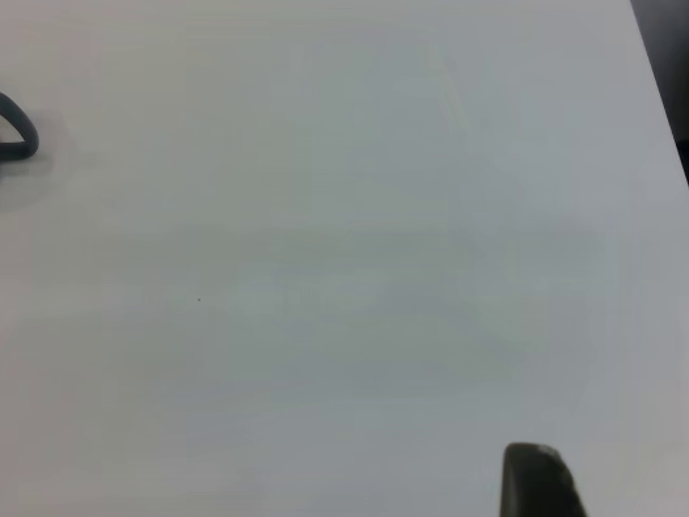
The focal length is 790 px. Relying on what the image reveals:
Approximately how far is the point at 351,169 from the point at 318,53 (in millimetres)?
112

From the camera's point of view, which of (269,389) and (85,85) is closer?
(269,389)

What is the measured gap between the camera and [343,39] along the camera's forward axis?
62.9 cm

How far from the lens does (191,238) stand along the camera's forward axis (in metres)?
0.541

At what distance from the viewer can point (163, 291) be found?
20.54 inches

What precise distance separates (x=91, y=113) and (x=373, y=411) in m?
0.307

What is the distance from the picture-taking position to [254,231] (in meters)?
0.544

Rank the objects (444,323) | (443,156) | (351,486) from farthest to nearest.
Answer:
(443,156), (444,323), (351,486)

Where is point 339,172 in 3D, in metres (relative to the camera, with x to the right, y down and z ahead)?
(-0.003, -0.062, 0.568)

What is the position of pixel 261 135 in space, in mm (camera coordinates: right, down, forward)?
(-61, -90, 584)

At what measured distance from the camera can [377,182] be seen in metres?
0.564

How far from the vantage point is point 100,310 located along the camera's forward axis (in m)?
0.515

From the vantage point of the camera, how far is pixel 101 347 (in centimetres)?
50.2

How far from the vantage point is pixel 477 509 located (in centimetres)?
45.3

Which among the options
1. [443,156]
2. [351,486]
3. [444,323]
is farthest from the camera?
[443,156]

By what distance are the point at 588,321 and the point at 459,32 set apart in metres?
0.259

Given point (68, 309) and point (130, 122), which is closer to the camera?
point (68, 309)

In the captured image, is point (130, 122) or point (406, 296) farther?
point (130, 122)

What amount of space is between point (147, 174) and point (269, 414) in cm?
20.0

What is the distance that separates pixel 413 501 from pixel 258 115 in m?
0.300

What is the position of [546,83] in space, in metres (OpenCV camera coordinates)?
(0.152, -0.132, 0.607)

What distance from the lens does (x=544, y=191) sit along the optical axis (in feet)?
1.834

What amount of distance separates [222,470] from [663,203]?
0.345m
